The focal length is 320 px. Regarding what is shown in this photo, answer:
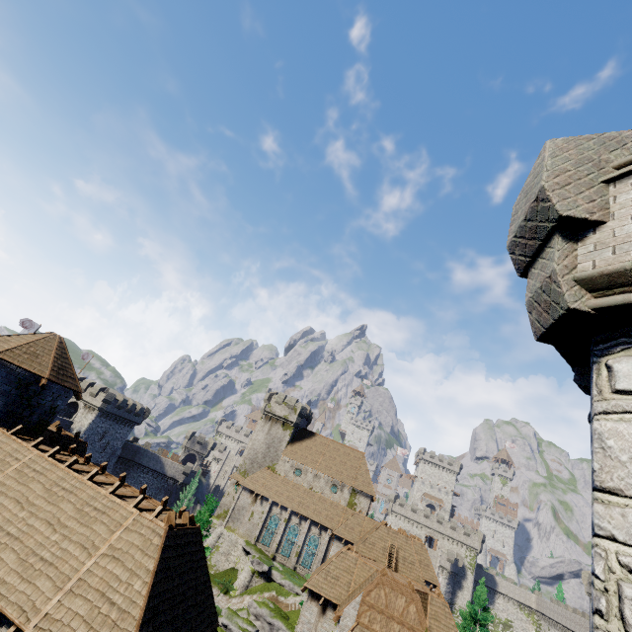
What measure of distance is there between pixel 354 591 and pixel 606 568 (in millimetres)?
29582

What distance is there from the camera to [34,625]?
30.7ft

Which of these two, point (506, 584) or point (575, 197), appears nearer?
point (575, 197)

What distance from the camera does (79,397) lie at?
18453 mm

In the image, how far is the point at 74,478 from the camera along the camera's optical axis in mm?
13328

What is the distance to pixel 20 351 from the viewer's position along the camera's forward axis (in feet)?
54.6

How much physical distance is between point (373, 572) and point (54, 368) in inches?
1080

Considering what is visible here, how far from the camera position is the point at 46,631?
367 inches

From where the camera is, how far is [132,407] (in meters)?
55.7

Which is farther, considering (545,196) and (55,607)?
(55,607)

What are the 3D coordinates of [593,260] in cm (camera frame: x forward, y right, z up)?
(397, 349, 70)

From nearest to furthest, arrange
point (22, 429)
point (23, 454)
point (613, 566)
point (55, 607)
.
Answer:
point (613, 566) < point (55, 607) < point (23, 454) < point (22, 429)

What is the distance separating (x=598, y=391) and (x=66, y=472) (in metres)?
18.0

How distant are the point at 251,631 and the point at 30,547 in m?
25.8

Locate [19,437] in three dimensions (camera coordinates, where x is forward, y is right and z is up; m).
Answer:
(15.34, -14.40, -5.92)

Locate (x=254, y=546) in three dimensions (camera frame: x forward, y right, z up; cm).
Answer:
(4169, -814, -3042)

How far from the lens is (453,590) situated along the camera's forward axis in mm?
67812

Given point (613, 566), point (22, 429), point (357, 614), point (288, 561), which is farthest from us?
point (288, 561)

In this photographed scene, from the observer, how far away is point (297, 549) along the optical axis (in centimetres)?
4147

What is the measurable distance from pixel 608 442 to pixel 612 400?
0.47 m

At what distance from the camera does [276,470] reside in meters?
48.9

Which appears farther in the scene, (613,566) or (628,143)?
(628,143)

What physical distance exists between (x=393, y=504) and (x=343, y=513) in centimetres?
4045
